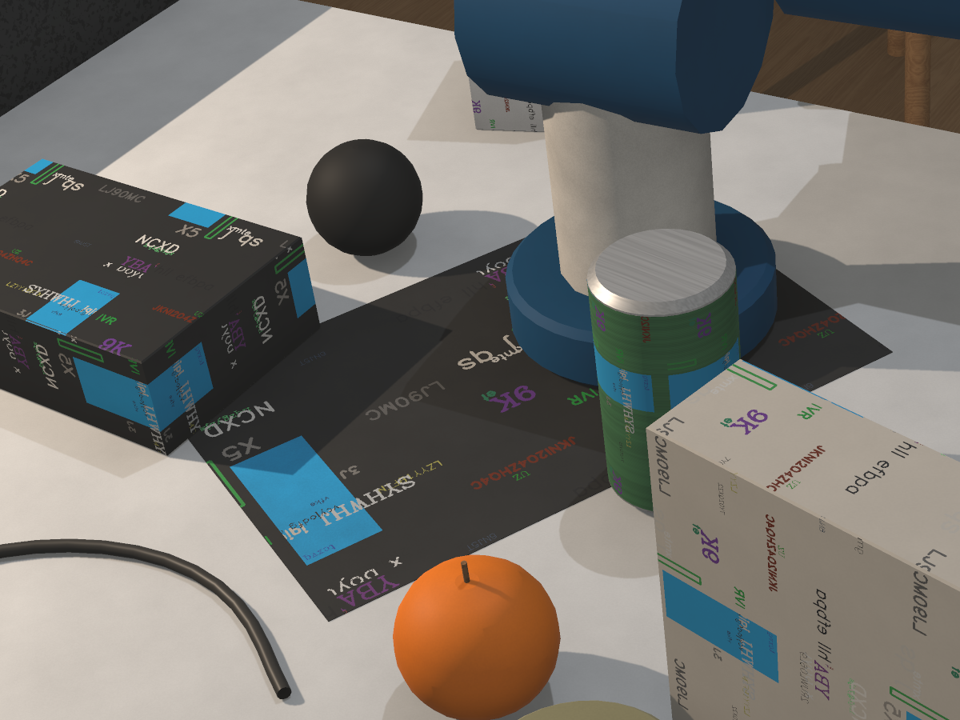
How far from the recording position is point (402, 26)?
1.35 m

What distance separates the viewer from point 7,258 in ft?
3.43

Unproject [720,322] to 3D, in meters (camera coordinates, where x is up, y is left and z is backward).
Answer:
(0.016, -0.105, -0.842)

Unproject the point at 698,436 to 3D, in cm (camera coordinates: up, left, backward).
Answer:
(-2.8, -7.9, -69.5)

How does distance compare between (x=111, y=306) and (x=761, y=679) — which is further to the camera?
(x=111, y=306)

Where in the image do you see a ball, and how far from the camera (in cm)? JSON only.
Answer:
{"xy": [364, 198], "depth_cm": 106.9}

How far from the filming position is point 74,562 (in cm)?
92.7

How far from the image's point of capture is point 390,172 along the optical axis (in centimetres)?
107.6

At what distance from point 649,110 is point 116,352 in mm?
290

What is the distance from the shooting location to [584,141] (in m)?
0.93

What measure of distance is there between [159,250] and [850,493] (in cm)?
48.8

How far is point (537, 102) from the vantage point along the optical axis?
942 mm

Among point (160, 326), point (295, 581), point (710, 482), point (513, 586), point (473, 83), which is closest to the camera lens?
point (710, 482)

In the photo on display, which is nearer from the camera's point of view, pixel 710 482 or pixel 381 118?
pixel 710 482

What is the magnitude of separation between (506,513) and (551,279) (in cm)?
14.9

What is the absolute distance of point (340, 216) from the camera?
107.4cm

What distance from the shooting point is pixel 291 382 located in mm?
1023

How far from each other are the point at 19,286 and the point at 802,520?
513 mm
